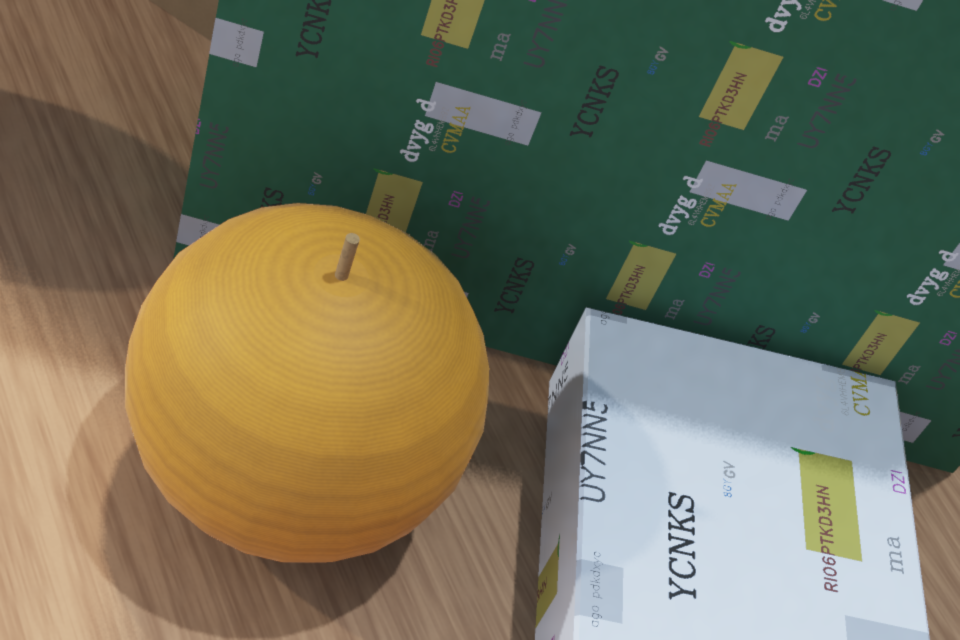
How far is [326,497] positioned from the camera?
27.5 centimetres

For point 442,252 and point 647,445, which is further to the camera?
point 442,252

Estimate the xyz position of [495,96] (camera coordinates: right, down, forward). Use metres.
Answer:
(0.003, -0.044, 0.307)

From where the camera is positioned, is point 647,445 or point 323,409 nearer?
point 323,409

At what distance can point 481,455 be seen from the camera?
0.34 meters

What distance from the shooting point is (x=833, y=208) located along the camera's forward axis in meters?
0.32

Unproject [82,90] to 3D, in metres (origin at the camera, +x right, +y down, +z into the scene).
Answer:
(-0.099, -0.057, 0.383)

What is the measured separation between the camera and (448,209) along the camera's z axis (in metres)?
0.33

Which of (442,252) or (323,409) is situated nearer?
(323,409)

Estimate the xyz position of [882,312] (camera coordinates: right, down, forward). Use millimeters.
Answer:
(88, -2, 339)

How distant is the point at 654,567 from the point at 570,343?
0.215 ft

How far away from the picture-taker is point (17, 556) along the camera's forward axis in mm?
299

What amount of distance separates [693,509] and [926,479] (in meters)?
0.09

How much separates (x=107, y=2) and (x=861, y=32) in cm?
20.9

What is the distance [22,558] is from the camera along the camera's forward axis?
299 millimetres

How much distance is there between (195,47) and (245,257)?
0.14m

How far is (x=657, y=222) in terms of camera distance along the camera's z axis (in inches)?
12.88

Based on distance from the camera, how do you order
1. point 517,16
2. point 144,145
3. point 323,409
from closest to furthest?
point 323,409 → point 517,16 → point 144,145

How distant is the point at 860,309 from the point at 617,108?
0.08 metres

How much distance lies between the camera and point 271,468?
0.27 metres

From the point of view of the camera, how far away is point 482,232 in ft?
1.10

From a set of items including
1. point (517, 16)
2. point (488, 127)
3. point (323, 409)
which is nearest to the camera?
point (323, 409)

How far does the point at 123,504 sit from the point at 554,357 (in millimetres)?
107
